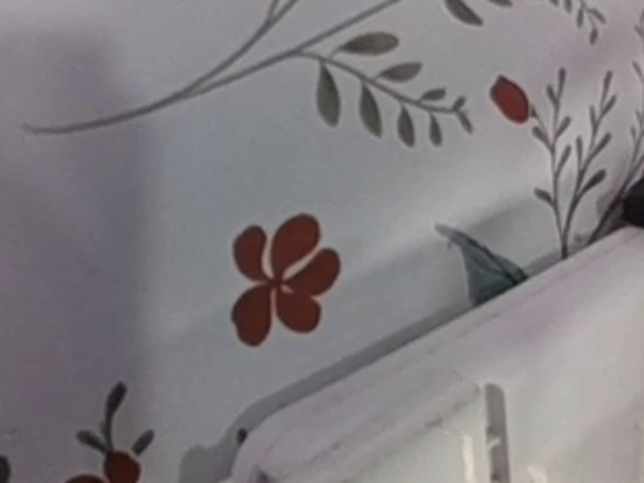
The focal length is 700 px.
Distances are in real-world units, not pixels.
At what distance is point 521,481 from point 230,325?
0.046 m

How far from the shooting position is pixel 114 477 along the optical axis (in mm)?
80

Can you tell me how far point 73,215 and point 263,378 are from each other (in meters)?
0.032

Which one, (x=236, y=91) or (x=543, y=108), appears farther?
(x=543, y=108)

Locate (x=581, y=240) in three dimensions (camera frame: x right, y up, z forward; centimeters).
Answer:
(4.7, 0.0, 12.1)

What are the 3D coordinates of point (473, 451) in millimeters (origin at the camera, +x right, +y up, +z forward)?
(19, -27, 86)

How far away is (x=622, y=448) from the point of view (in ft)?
0.350

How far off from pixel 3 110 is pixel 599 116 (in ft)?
0.327

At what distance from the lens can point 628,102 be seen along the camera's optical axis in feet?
0.411

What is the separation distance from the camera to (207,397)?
0.086 meters

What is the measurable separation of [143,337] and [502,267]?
2.33 inches

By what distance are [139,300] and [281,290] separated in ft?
0.062

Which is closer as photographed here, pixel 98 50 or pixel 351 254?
pixel 98 50

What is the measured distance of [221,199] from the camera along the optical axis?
84 millimetres

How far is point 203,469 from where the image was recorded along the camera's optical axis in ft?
0.284

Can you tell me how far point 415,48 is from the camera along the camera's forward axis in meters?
0.097

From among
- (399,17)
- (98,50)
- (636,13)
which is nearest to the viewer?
(98,50)

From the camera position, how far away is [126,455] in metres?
0.081

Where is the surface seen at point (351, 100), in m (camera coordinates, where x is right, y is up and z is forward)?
(0.004, 0.019, 0.092)

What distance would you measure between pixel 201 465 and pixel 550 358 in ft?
0.159

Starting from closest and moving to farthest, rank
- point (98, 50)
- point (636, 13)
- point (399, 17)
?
point (98, 50) → point (399, 17) → point (636, 13)

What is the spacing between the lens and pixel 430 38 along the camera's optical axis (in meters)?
0.098
